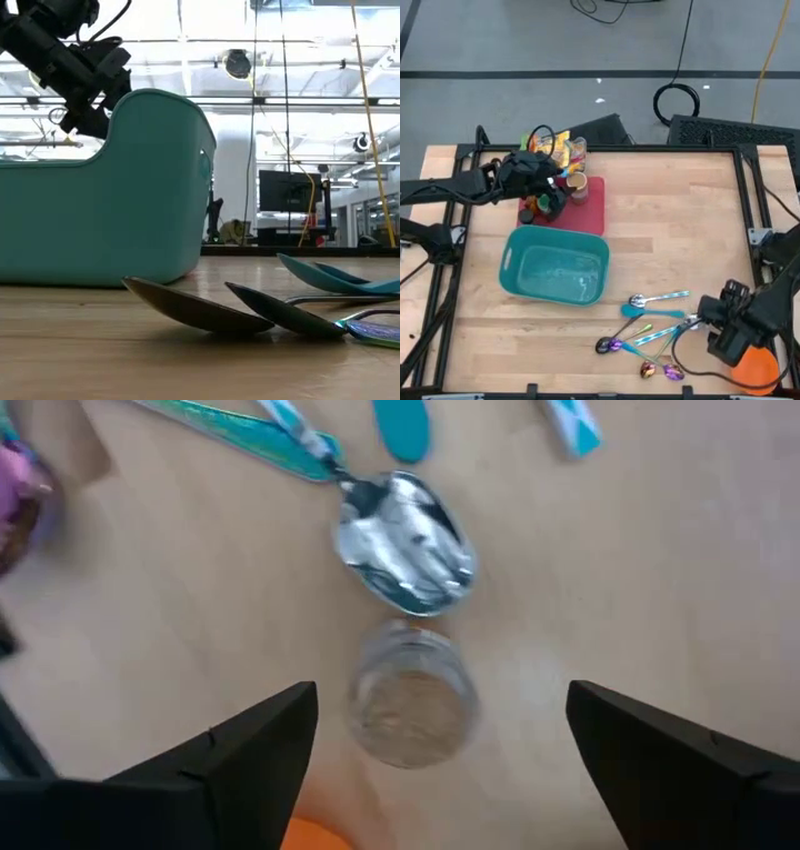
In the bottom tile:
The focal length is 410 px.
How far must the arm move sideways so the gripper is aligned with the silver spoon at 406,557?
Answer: left by 9 mm
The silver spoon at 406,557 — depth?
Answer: 136 mm
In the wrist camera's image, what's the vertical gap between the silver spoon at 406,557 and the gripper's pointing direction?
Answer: up by 30 mm
